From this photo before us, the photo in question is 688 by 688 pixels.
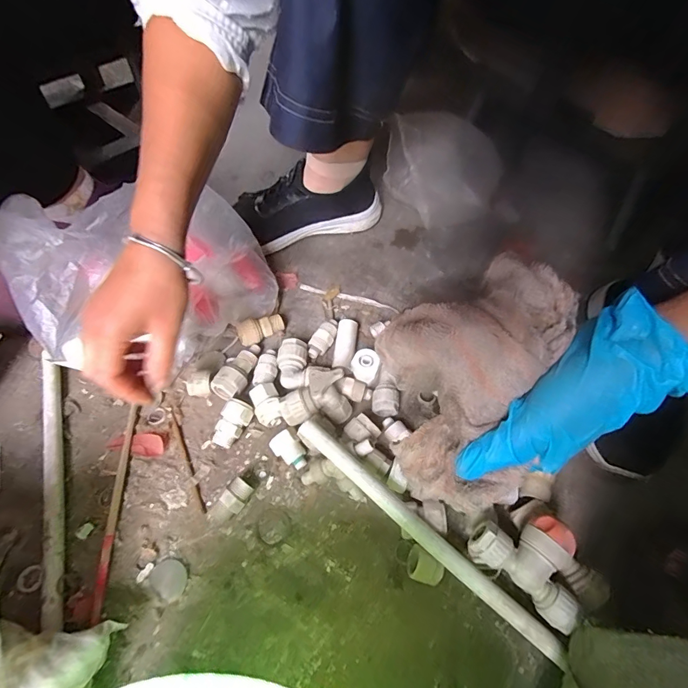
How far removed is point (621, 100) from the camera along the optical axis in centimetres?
38.1

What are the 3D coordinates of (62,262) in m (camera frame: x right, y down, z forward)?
(-0.280, -0.081, 0.399)

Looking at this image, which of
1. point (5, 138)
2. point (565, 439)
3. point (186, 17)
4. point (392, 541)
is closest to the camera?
point (565, 439)

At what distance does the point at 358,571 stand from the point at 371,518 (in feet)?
0.147

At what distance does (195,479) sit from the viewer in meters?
0.390

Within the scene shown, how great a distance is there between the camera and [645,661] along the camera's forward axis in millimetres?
214

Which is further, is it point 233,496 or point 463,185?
point 463,185

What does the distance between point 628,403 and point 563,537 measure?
164 mm

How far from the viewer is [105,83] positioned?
0.721 meters

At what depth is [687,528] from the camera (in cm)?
38.7

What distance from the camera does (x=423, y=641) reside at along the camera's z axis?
327 mm

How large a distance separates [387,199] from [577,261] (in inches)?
10.81

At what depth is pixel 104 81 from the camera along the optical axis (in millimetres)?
718

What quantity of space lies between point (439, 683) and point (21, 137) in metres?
0.716

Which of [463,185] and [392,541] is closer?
[392,541]

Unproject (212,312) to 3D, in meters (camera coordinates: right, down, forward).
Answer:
(-0.148, -0.035, 0.450)

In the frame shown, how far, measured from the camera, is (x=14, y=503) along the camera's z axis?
1.257 ft

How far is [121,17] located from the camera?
0.523 m

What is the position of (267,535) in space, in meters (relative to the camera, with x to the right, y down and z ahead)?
(-0.070, 0.175, 0.365)

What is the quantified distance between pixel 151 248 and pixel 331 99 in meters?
0.191

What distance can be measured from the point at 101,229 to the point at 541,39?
464mm

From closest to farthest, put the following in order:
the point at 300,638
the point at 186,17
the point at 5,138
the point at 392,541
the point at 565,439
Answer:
the point at 565,439 → the point at 186,17 → the point at 300,638 → the point at 392,541 → the point at 5,138

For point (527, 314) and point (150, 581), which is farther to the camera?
point (150, 581)
